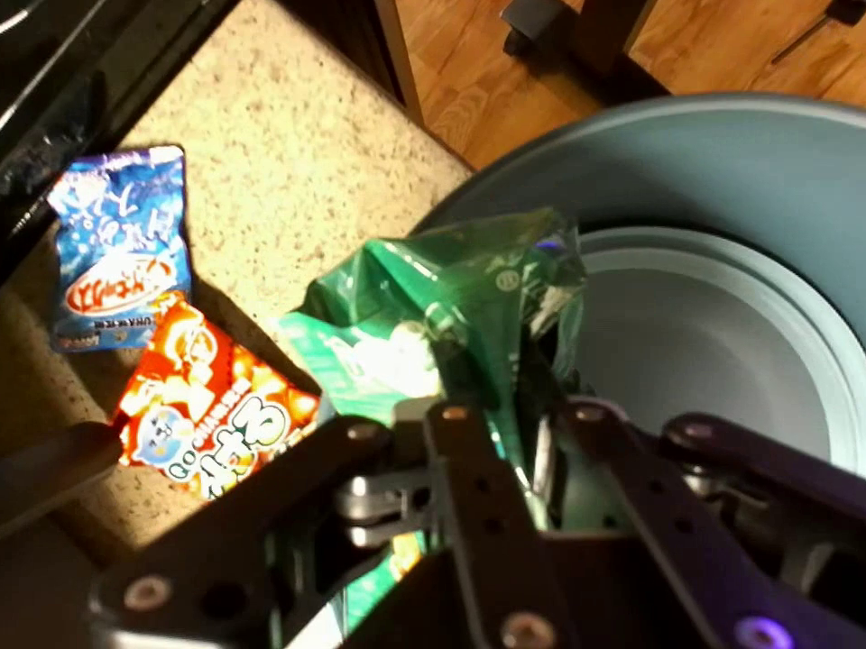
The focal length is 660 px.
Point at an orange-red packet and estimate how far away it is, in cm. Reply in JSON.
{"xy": [218, 413], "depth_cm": 36.8}
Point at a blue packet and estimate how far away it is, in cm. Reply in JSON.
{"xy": [118, 192], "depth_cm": 38.9}
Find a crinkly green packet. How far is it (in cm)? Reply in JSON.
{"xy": [439, 291], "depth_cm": 16.2}
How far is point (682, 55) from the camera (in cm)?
115.3
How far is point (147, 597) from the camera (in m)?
0.083
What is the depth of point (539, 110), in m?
1.185
